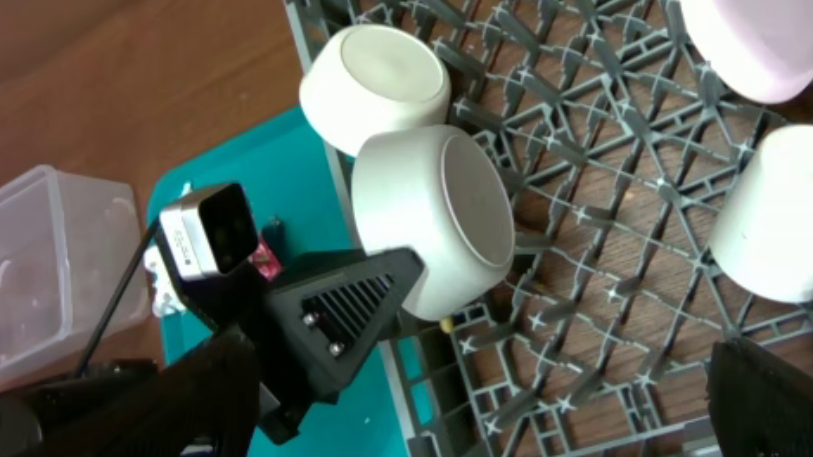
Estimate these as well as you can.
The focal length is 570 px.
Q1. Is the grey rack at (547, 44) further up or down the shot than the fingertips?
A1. The grey rack at (547, 44) is further up in the shot.

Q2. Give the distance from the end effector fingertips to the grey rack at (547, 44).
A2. I estimate 402mm.

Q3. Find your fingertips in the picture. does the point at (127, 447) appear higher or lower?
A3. The point at (127, 447) is lower in the picture.

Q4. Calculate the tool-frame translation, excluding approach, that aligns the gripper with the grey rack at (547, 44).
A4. Move 52mm right and 36mm down.

